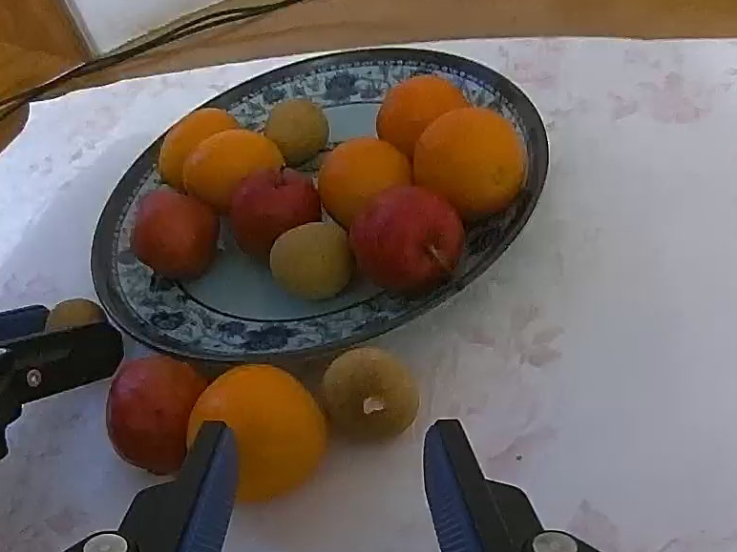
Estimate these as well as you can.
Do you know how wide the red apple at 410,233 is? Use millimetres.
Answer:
30
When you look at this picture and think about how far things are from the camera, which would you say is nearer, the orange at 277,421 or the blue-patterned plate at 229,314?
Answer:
orange
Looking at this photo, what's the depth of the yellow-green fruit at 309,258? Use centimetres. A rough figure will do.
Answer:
17
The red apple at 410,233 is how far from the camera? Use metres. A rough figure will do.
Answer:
0.16
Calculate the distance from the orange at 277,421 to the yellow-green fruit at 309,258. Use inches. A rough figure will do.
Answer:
2
